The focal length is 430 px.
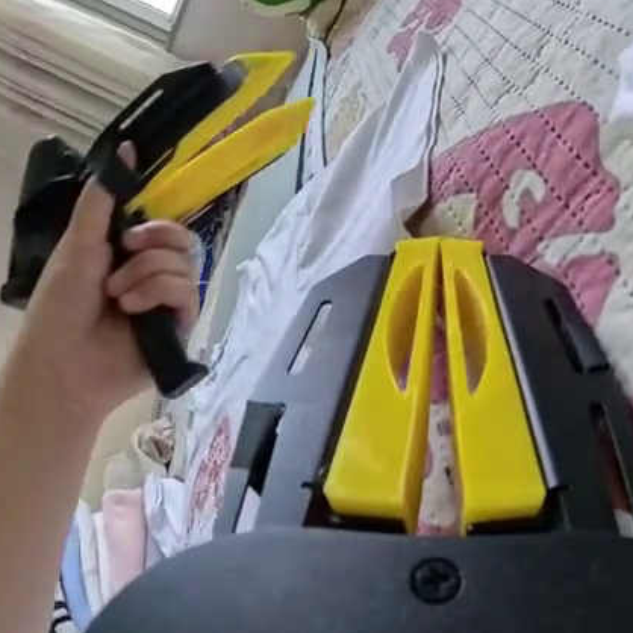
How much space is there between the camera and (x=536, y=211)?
153mm

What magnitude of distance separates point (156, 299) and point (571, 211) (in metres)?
0.21

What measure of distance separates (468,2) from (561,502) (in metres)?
0.36

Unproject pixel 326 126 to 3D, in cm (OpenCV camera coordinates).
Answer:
(0.5, -27.0, 58.3)

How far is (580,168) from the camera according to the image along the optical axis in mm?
133

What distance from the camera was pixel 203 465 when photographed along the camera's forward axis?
0.61m

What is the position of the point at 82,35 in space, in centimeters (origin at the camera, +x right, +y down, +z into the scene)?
(-119.5, -121.9, 164.5)

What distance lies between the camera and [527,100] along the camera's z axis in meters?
0.17

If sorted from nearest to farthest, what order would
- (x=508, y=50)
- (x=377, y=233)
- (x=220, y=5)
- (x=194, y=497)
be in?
(x=508, y=50), (x=377, y=233), (x=194, y=497), (x=220, y=5)

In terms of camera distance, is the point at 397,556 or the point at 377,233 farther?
the point at 377,233

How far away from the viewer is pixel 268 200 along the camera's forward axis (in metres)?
0.80

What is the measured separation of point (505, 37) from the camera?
206 millimetres

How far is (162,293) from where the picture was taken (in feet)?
0.77

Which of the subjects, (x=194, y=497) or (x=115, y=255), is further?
(x=194, y=497)

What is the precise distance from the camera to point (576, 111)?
0.14 metres

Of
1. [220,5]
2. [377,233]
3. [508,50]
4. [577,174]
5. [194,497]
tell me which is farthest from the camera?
[220,5]

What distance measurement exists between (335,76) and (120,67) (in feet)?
5.23

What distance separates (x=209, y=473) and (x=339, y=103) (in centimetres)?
52.1

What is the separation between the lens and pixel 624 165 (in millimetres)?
113

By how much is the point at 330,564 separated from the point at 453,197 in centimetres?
20.3

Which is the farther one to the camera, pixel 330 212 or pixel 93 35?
pixel 93 35

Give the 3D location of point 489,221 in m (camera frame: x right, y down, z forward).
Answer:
(0.078, -0.043, 0.181)

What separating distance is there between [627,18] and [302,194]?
1.406 feet
